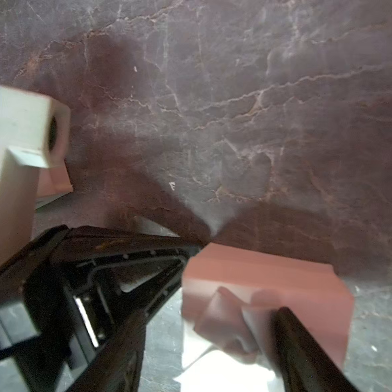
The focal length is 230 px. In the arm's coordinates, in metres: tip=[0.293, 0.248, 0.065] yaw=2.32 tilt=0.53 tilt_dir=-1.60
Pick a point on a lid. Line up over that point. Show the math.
Lid: at (57, 180)
Spot straight below the gripper: (208, 323)
Gap right in the picture ≈ -0.145 m
Gap up in the picture ≈ 0.053 m
Picture right, in the arm's axes = (cos(yaw), sin(yaw)) = (cos(2.32), sin(2.32)) = (-0.681, 0.732)
Picture up, in the arm's axes = (-sin(yaw), cos(yaw)) = (-0.732, -0.681)
Move = gap right × picture right + gap up × picture up = -0.145 × (-0.681, 0.732) + 0.053 × (-0.732, -0.681) = (0.060, -0.142) m
New position = tip + move = (0.293, 0.248) + (0.060, -0.142) = (0.353, 0.106) m
Length of the move = √(0.060² + (-0.142)²) = 0.154 m
Lined up already (within 0.02 m)? 0.154 ≥ 0.02, so no
